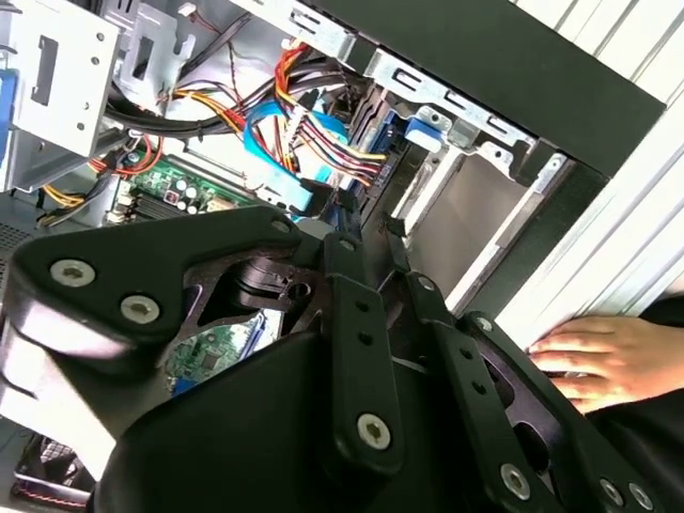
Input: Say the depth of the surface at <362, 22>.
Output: Approximately 16.6 cm.
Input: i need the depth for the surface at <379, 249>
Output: Approximately 14.5 cm.
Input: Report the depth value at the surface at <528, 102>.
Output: Approximately 18.0 cm.
